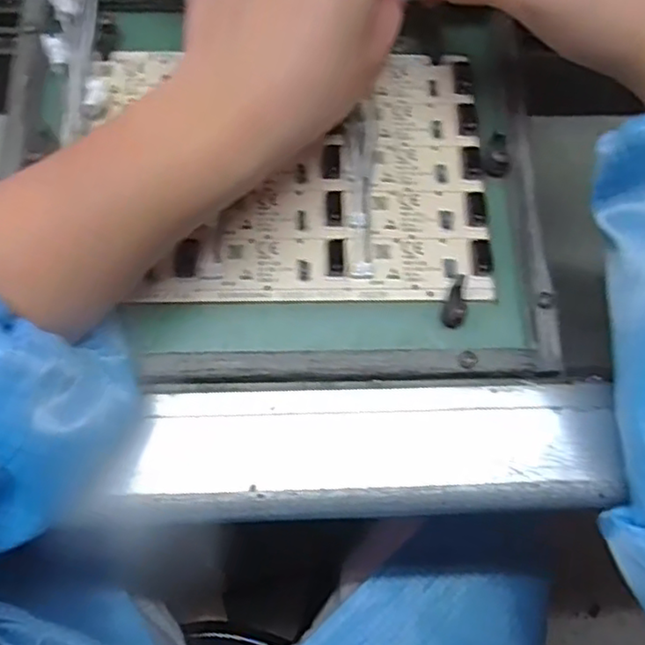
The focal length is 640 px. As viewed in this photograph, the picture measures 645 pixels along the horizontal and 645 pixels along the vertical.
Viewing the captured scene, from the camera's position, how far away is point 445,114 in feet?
1.018

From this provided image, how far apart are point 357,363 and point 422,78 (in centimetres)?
15.3

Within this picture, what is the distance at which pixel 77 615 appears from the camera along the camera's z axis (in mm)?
411

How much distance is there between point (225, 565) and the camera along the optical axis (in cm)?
75.3

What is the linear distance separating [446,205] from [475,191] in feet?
0.051

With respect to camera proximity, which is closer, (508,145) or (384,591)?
(508,145)

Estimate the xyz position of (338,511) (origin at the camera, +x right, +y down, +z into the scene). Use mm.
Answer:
(6, 73, 248)

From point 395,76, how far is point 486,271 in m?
0.112

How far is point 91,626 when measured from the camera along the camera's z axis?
1.340 feet

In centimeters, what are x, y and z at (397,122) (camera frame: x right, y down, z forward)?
(3.6, -9.7, 30.8)

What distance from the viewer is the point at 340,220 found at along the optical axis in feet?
0.946

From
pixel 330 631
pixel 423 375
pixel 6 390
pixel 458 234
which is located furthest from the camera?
pixel 330 631

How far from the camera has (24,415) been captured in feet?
0.620

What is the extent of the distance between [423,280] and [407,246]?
0.017 meters

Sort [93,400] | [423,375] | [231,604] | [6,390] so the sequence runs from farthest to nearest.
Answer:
[231,604], [423,375], [93,400], [6,390]

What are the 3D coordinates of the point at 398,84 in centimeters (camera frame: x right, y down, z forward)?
(3.8, -11.9, 31.5)

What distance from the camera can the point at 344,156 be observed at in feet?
0.977

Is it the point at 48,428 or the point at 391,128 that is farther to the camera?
the point at 391,128

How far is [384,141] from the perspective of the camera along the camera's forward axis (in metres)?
0.304

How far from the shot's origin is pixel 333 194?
292mm

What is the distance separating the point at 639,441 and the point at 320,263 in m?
0.144

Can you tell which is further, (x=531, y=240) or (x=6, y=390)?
(x=531, y=240)

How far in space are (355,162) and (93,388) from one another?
0.155m
